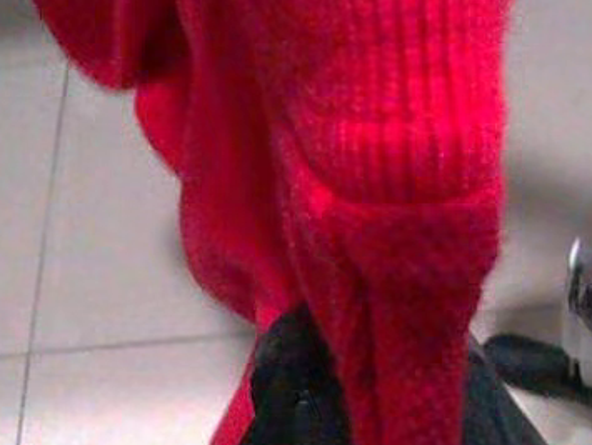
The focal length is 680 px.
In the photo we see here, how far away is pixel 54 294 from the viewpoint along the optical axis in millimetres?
964

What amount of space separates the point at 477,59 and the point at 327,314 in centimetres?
2.5

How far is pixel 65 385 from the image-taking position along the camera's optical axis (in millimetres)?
901

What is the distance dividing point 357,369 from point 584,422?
81.7 cm

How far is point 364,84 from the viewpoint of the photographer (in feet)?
0.19

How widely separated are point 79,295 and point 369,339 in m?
0.96

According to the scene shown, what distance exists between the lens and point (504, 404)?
6.9 centimetres

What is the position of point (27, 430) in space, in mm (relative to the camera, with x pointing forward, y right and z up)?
(884, -357, -277)

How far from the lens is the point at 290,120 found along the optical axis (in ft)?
0.20

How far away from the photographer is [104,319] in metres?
0.93

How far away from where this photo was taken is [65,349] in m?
0.92

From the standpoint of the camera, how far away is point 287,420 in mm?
64

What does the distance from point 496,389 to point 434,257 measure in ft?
0.08

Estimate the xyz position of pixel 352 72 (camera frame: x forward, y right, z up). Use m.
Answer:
(0.057, 0.005, 0.012)

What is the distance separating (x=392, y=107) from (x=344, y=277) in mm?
15

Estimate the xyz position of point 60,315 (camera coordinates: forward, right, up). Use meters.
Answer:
(0.947, -0.329, -0.132)

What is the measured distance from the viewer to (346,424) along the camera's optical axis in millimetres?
63
